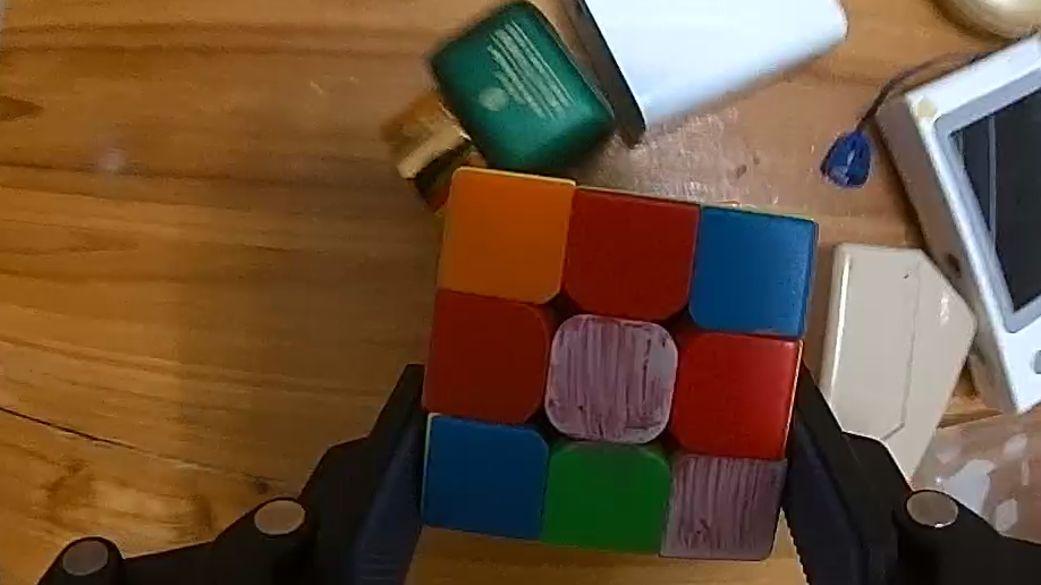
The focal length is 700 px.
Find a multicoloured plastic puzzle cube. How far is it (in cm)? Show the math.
Location: (615, 372)
Edges: (429, 343), (794, 392)
Apparent size = √((794 − 429)² + (392 − 343)²) = 368 px
Actual size ≈ 5.4 cm
Distance from the camera = focal length × actual size / apparent size = 700 × 5.4 / 368 = 10.3 cm
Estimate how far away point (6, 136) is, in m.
0.16
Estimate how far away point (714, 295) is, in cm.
9.8
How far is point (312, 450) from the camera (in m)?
0.16
